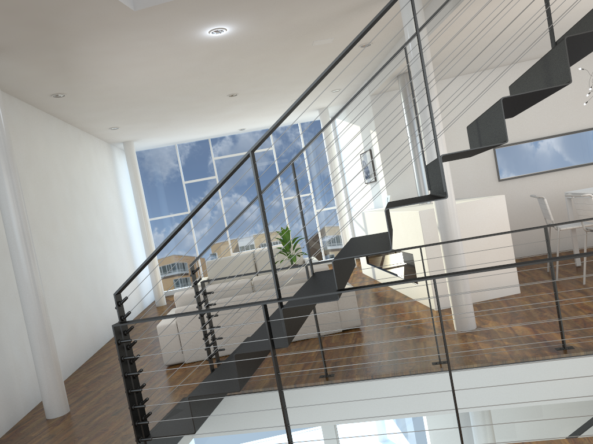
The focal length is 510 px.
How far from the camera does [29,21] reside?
2968 millimetres

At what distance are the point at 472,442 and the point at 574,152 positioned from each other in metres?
3.73

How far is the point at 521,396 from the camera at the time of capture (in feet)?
9.47

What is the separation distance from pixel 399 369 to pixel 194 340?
68.1 inches

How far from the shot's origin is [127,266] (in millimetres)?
6899

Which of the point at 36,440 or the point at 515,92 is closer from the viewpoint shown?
the point at 515,92

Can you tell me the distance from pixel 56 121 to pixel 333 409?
4.08m

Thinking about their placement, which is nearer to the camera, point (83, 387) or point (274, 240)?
point (83, 387)

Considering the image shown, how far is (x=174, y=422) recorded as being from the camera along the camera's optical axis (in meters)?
2.44

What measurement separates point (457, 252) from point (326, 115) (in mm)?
4453

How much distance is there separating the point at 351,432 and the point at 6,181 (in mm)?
3030

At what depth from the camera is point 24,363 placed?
143 inches

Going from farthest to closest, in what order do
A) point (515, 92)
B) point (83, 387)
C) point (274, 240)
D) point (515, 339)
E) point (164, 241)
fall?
point (274, 240) → point (83, 387) → point (515, 339) → point (515, 92) → point (164, 241)

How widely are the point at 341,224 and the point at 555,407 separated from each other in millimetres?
4332

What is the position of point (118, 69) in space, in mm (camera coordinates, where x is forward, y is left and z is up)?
(4112, 1426, 1330)

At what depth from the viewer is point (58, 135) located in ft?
17.1

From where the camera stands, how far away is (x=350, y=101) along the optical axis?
9.40 ft

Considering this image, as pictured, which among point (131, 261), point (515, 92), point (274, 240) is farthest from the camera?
point (274, 240)

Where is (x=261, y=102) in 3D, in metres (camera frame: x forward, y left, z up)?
(6.35, 0.43, 1.65)

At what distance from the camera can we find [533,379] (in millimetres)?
2867

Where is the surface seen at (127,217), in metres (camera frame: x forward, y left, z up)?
(7.46, 2.45, 0.27)

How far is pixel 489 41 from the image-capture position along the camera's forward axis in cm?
460
